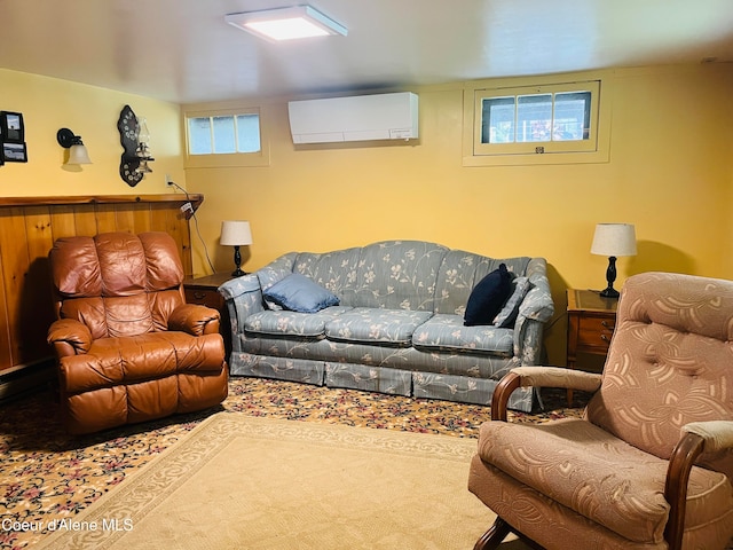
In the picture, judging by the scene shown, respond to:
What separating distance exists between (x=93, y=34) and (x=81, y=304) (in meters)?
1.62

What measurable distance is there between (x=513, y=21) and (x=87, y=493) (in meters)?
2.95

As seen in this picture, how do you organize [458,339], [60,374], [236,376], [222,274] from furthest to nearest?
1. [222,274]
2. [236,376]
3. [458,339]
4. [60,374]

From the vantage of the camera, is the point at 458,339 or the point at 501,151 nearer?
the point at 458,339

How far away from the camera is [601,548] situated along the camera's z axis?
1.63 meters

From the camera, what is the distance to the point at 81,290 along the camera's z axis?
3.54 metres

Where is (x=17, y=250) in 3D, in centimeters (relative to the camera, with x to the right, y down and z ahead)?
(-230, -16, 367)

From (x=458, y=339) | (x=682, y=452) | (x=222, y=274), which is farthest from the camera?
(x=222, y=274)

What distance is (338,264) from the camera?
451 centimetres

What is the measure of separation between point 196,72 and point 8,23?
4.12 feet

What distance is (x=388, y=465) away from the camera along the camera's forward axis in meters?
2.73

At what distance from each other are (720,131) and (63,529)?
429 centimetres

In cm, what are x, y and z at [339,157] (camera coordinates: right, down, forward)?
(-22, -97, 460)

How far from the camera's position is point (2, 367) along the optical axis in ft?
11.8

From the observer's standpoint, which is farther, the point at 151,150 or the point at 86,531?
the point at 151,150

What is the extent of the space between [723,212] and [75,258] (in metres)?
4.26

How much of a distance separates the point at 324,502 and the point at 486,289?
177cm

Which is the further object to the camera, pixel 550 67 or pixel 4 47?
pixel 550 67

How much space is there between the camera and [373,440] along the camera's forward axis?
3.01 metres

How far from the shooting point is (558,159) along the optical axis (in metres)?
4.02

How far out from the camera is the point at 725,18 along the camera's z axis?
264 centimetres

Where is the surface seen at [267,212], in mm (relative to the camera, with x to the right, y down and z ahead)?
(-874, -551, 4906)

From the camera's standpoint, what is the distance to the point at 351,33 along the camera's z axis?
2.88 metres
